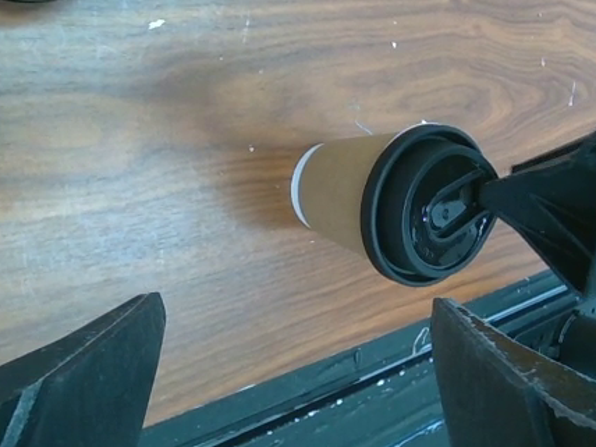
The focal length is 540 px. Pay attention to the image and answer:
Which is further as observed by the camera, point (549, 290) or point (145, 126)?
point (549, 290)

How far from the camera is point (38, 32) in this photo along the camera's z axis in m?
0.261

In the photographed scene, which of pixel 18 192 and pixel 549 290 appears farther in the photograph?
pixel 549 290

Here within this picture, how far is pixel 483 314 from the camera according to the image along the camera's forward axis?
0.499 metres

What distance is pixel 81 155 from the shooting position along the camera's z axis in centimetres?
28.1

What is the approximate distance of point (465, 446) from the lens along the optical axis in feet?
0.359

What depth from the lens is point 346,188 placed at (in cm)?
29.3

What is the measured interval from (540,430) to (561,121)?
0.517 meters

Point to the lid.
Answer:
(428, 222)

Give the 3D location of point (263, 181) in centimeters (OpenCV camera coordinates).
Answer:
(-2.1, -2.6, 34.3)

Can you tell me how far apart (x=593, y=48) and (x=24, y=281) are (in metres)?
0.549

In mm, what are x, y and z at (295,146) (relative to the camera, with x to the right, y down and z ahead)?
(-1, -50, 352)

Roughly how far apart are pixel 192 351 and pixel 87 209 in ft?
0.354

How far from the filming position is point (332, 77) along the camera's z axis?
35.9cm

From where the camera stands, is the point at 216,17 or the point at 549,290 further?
the point at 549,290

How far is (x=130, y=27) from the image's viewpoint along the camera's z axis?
283 mm

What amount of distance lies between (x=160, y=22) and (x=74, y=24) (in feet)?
0.145

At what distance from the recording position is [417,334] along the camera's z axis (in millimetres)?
451
